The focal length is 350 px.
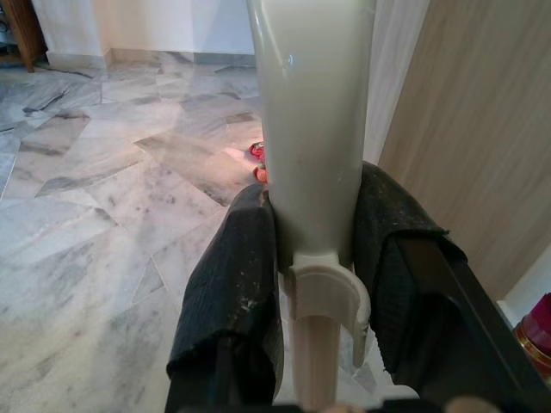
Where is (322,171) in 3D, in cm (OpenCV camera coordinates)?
(0.9, -0.6, 6.9)

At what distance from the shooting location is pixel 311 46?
0.062 meters

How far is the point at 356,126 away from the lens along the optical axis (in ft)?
0.226

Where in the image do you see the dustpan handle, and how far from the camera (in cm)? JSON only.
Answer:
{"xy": [313, 129], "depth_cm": 6.6}

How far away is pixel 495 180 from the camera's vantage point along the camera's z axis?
68.5 cm

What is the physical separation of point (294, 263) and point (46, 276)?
1120 millimetres

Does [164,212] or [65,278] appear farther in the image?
[164,212]

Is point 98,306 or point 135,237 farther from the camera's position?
point 135,237

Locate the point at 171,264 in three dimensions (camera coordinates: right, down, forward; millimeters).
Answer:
(-311, 188, 1040)

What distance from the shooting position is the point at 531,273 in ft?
2.799

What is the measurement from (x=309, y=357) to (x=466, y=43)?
567 millimetres

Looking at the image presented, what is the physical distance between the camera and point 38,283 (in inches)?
37.46

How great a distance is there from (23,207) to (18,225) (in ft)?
0.297

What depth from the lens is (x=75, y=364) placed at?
2.631 ft

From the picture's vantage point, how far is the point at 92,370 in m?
0.795

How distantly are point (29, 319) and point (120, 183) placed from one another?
22.53 inches

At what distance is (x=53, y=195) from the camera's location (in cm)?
123.6

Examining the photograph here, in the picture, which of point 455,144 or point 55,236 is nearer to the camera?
point 455,144
